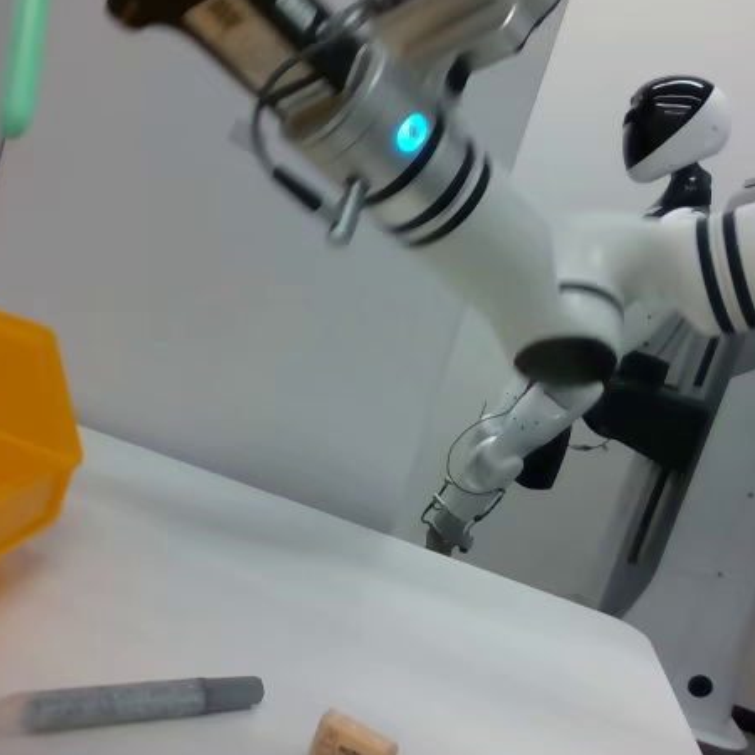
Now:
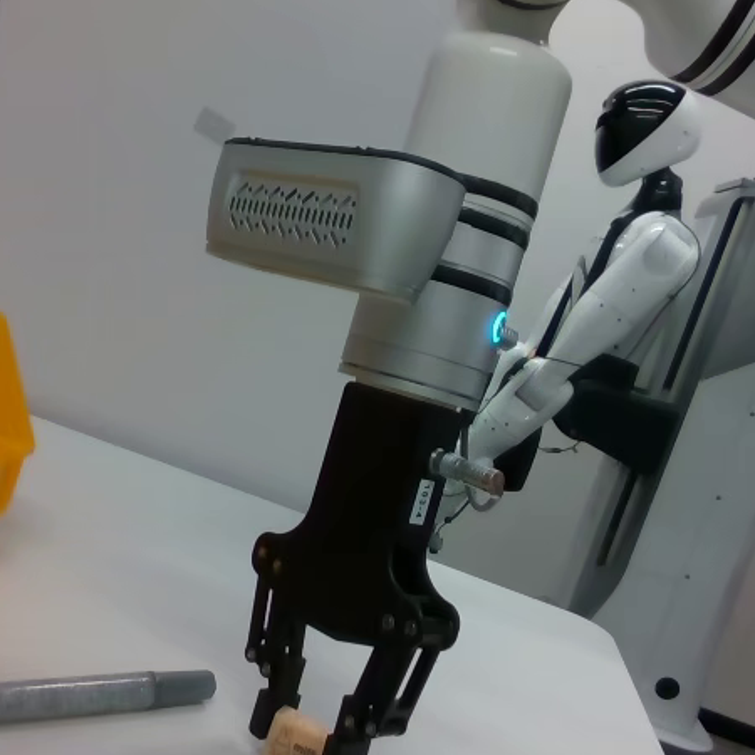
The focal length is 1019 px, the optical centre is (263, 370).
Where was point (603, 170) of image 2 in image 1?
[631, 166]
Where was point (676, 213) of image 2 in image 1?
[705, 209]
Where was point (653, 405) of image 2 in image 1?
[683, 402]
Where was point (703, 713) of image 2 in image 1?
[737, 711]
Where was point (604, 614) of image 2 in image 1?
[636, 613]
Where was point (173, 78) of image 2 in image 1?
[207, 90]
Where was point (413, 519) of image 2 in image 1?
moved
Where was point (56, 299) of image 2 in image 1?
[94, 309]
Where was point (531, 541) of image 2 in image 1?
[560, 538]
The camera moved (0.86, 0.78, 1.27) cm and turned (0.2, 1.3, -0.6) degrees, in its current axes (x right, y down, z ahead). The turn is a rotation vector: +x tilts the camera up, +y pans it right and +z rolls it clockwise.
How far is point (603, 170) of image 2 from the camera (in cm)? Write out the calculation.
Same point in image 1: (631, 166)
Lens distortion: small
Without the rotation = (631, 166) rotated by (-0.2, -1.3, 0.6) degrees = (607, 175)
Shift in y = 175 - 170 = 5 px, too small to triangulate
Depth ≈ 191.4 cm
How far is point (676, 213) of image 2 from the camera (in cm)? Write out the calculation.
Same point in image 1: (705, 209)
Lens distortion: small
Without the rotation = (705, 209) rotated by (-0.2, -1.3, 0.6) degrees = (679, 219)
Shift in y = 219 - 213 = 6 px, too small to triangulate
Depth ≈ 187.4 cm
